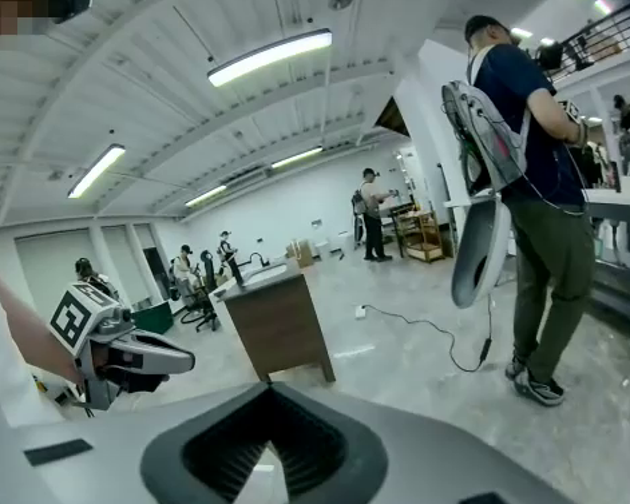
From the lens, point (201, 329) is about two hundred fifty-nine centimetres away.
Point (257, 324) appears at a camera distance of one hundred four centimetres.
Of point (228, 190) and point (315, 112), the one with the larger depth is point (228, 190).
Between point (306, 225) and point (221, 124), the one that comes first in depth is point (221, 124).
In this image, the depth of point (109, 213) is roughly two hundred seventy-three centimetres.
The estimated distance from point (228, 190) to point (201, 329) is three hundred one centimetres.
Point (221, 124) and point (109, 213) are two hundred eighty-five centimetres apart.
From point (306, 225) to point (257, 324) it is three hundred fifty-one centimetres.
